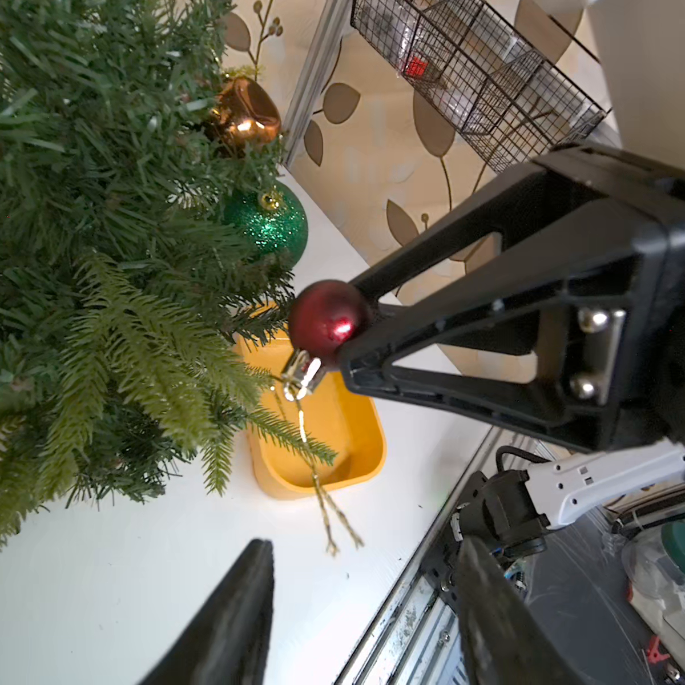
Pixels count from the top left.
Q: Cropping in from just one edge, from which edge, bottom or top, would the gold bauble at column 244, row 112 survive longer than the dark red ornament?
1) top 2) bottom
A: 2
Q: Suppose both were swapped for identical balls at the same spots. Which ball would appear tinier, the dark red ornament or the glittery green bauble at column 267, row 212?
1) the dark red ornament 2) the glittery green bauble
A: 2
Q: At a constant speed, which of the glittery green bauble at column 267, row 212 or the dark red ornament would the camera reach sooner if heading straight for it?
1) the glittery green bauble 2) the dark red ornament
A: 2
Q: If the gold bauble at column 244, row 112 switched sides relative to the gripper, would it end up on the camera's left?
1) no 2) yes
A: 1
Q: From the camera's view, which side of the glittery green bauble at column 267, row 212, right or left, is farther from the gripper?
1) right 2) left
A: 2
